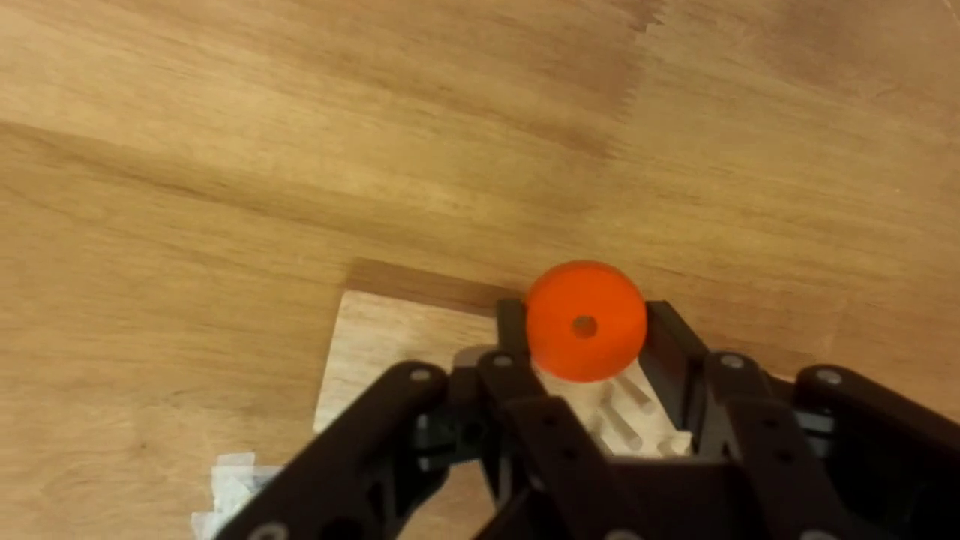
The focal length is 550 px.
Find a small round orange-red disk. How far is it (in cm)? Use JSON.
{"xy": [585, 298], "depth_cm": 15.9}
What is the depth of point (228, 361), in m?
0.19
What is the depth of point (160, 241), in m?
0.17
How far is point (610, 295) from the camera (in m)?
0.16
